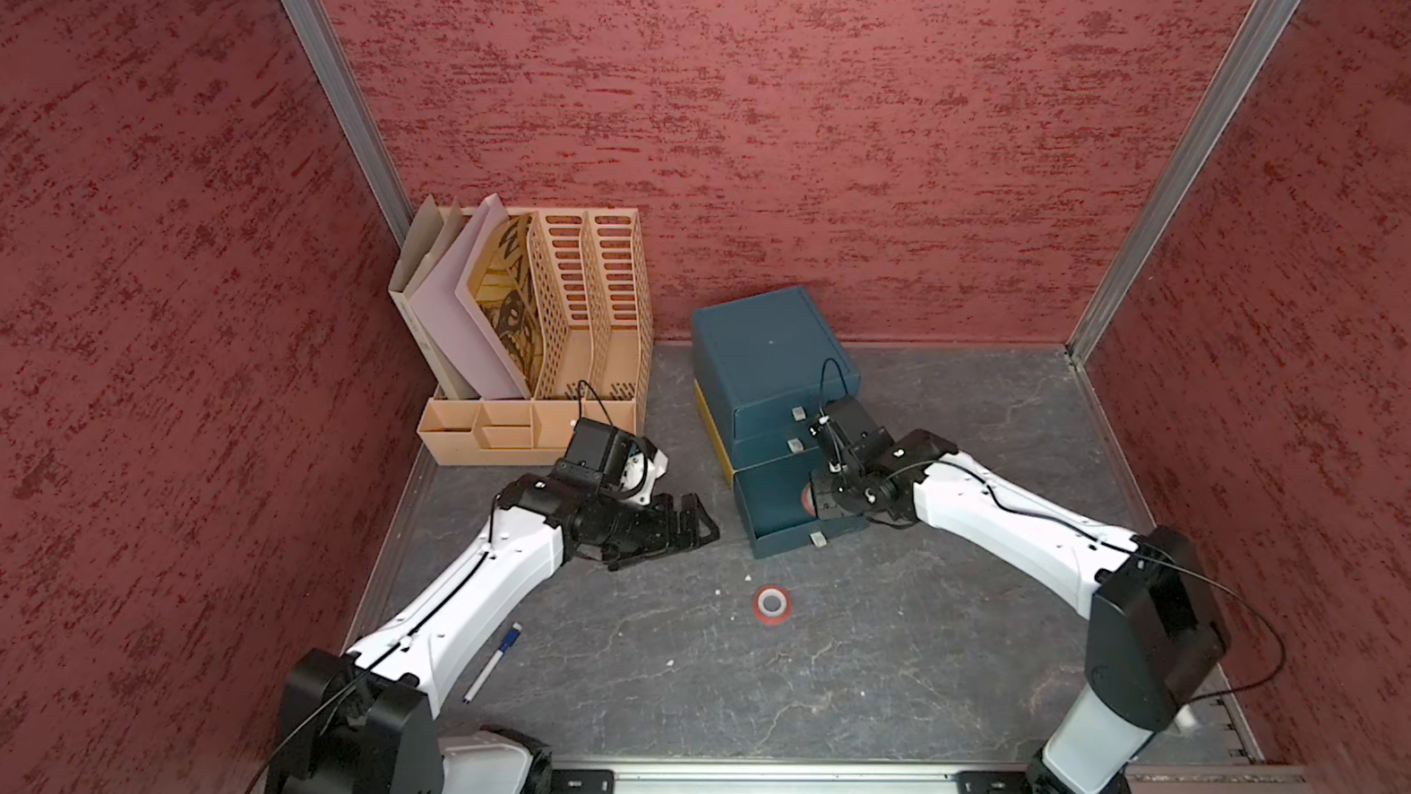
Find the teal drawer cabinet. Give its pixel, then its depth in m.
(764, 366), 0.904 m
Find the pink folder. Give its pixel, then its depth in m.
(473, 368), 1.007 m
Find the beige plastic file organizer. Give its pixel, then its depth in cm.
(580, 357), 119.3 cm
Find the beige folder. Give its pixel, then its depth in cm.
(447, 384), 101.0 cm
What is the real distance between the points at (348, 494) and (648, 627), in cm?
47.0
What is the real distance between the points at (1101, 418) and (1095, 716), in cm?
77.6
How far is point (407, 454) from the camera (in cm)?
109.9
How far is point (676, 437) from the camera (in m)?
1.10
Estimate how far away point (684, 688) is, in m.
0.84
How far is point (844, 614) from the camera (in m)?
0.91
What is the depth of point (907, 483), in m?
0.60
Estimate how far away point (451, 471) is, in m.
1.06
